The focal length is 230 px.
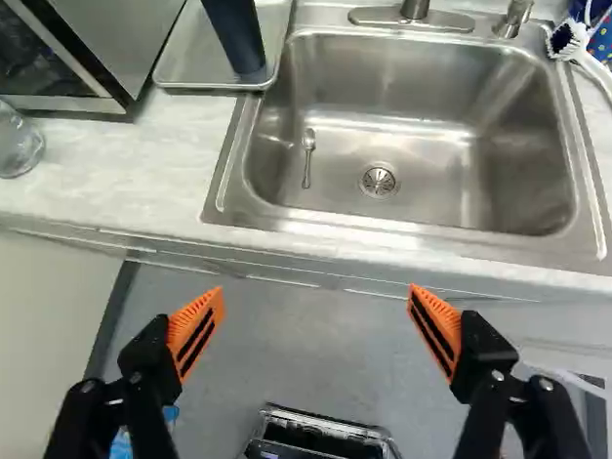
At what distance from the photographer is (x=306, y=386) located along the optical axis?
39.91 inches

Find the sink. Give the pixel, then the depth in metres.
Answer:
(413, 141), 0.631 metres

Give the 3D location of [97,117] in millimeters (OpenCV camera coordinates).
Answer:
(-403, -215, 464)

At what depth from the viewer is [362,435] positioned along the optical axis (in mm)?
946

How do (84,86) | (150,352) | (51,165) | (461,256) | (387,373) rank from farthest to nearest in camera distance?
(387,373)
(51,165)
(84,86)
(461,256)
(150,352)

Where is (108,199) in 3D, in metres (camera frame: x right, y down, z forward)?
(-0.334, -0.050, 0.406)

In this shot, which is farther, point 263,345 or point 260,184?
point 263,345

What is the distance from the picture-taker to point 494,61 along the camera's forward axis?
0.476m

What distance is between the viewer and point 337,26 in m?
0.498

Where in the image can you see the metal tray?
(180, 67)

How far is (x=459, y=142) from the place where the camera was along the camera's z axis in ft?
2.033

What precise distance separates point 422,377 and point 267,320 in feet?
2.434

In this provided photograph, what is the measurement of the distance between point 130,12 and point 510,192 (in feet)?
2.570

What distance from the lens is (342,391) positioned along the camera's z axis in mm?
1001

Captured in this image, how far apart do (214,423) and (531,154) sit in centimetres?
140.6

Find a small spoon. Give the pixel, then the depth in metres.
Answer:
(308, 158), 0.641 metres

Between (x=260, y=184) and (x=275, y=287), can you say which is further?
(x=275, y=287)

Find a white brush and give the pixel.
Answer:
[578,48]

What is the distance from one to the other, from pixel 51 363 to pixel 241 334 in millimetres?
707

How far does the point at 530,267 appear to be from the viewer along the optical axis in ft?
1.044

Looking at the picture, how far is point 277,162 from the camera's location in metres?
0.585
